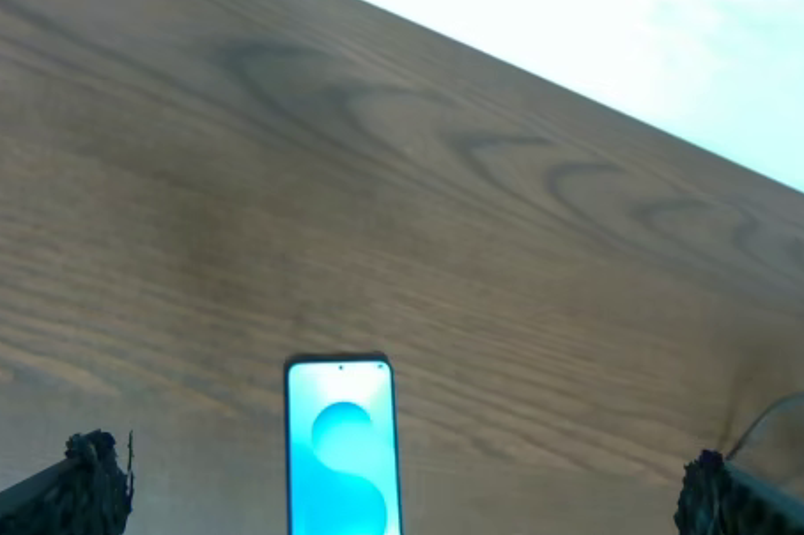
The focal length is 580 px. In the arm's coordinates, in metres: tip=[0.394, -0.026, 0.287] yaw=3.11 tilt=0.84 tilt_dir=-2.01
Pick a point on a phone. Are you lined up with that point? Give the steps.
Phone: at (340, 434)
Going straight down, the gripper lands at: (206, 467)
Gap right in the picture ≈ 0.081 m
Gap up in the picture ≈ 0.022 m
Picture right, in the arm's axes = (cos(yaw), sin(yaw)) = (cos(3.11), sin(3.11)) = (-1.000, 0.032)
Picture up, in the arm's axes = (-sin(yaw), cos(yaw)) = (-0.032, -1.000)
Move = gap right × picture right + gap up × picture up = 0.081 × (-1.000, 0.032) + 0.022 × (-0.032, -1.000) = (-0.082, -0.019) m
Target = tip + move = (0.394, -0.026) + (-0.082, -0.019) = (0.312, -0.045) m
Length of the move = √((-0.082)² + (-0.019)²) = 0.084 m
Lined up (within 0.02 m)? 0.084 ≥ 0.02, so no
